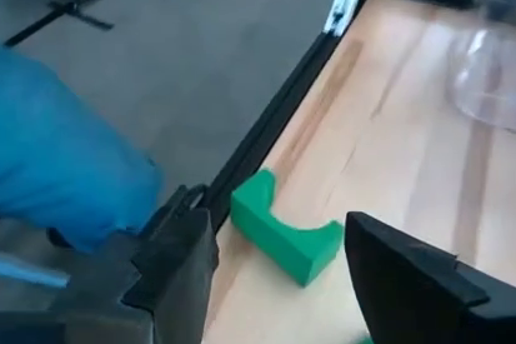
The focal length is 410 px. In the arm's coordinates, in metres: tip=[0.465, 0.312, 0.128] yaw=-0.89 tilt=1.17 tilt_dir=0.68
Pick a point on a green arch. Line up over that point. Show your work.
Green arch: at (282, 234)
Where the gripper would land: below the image
Offset right in the image ≈ 0.011 m
Offset up in the image ≈ 0.062 m
Image right, in the arm's axes = (cos(yaw), sin(yaw)) = (cos(-0.89), sin(-0.89)) = (0.629, -0.777)
Image up, in the arm's axes = (-sin(yaw), cos(yaw)) = (0.777, 0.629)
Move = offset right × image right + offset up × image up = 0.011 × (0.629, -0.777) + 0.062 × (0.777, 0.629) = (0.055, 0.030) m
Target = tip + move = (0.465, 0.312) + (0.055, 0.030) = (0.520, 0.342) m
Length of the move = √(0.055² + 0.030²) = 0.063 m
Lined up before the move (within 0.02 m)? 0.063 ≥ 0.02, so no
